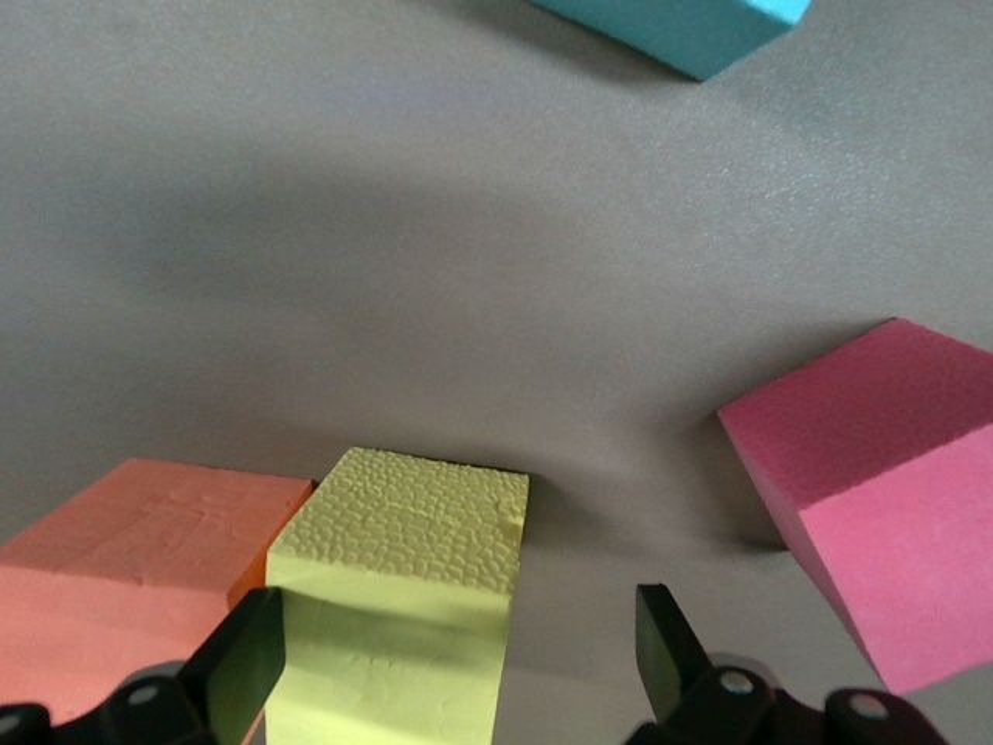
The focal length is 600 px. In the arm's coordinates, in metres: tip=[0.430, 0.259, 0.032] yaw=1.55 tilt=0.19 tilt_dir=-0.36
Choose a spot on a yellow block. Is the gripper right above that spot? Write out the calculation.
Yellow block: pixel (394, 607)
Spot straight below the gripper: (460, 593)
Offset right in the image ≈ -0.011 m
Offset up in the image ≈ 0.017 m (measured in the arm's xy plane; from this camera angle, the point appears below the landing spot)
Image right, in the arm's axes = (cos(yaw), sin(yaw)) = (cos(1.55), sin(1.55)) = (0.021, 1.000)
Image up, in the arm's axes = (-sin(yaw), cos(yaw)) = (-1.000, 0.021)
Move = offset right × image right + offset up × image up = -0.011 × (0.021, 1.000) + 0.017 × (-1.000, 0.021) = (-0.017, -0.011) m
Target = tip + move = (0.430, 0.259) + (-0.017, -0.011) = (0.413, 0.248) m
Distance to move = √((-0.017)² + (-0.011)²) = 0.02025 m
Lined up (within 0.02 m)? 0.02025 ≥ 0.02, so no
